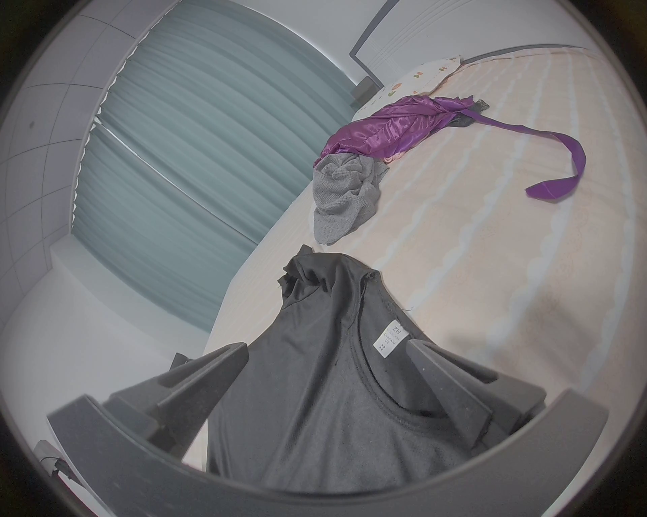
nearest pick (the point at 230,400, the point at 196,128)	the point at 230,400
which farther the point at 389,186 vs the point at 248,213	the point at 248,213
the point at 232,249 depth from viewpoint	1.6 m
the point at 230,400 to the point at 196,128 straight line	1.8 m
the point at 272,187 depth (from camera)	1.4 m
measured depth of the point at 297,188	1.5 m
